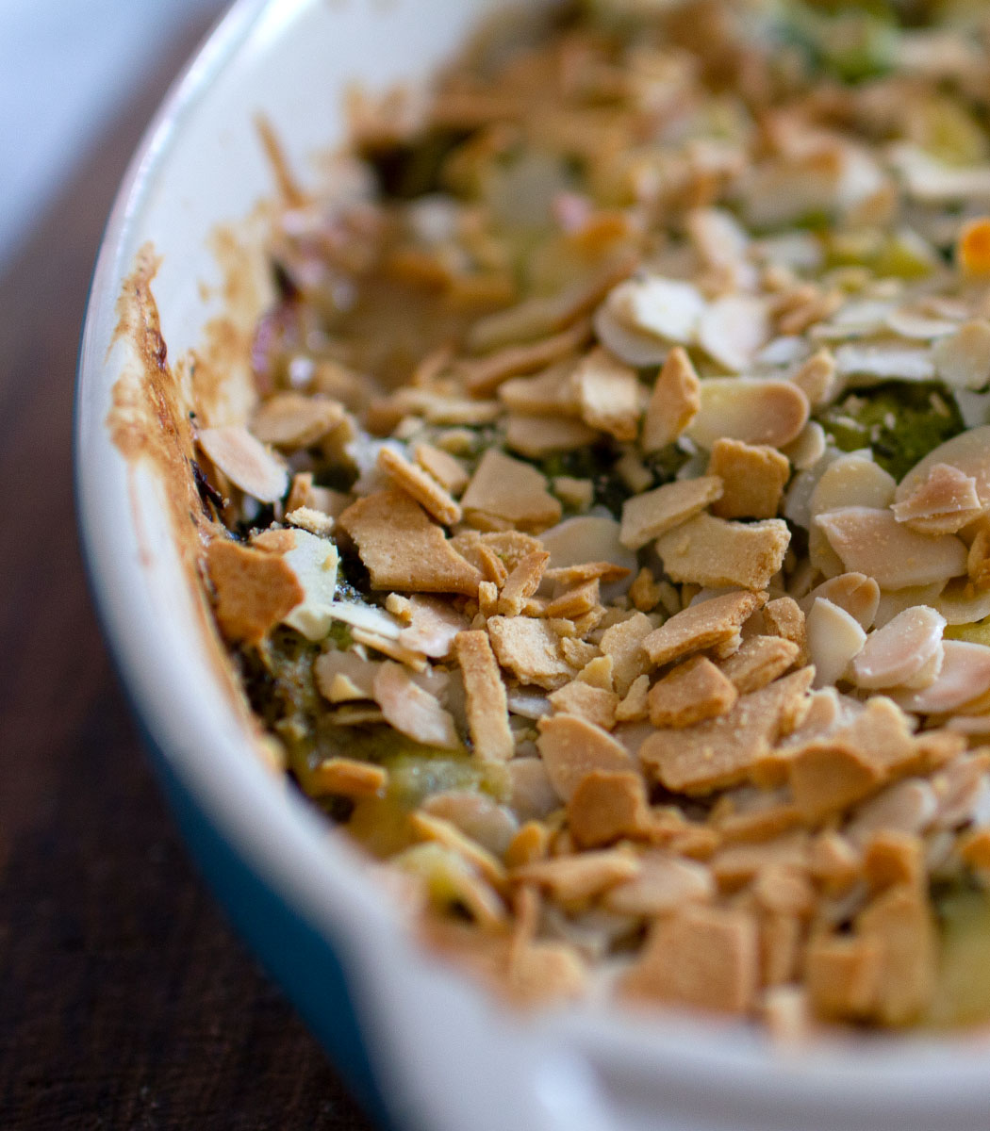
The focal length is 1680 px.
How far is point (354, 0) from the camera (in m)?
0.330
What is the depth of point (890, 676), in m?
0.220
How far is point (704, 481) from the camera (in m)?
0.244
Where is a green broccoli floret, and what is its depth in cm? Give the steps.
Pixel: (894, 422)
Endpoints: (822, 426), (962, 417)
Apparent span = sqrt((962 - 822)^2 + (426 - 417)^2) = 140 px
Actual span ≈ 2.1 cm
Distance = focal length * actual span / apparent span = 1680 * 2.1 / 140 = 25.2 cm
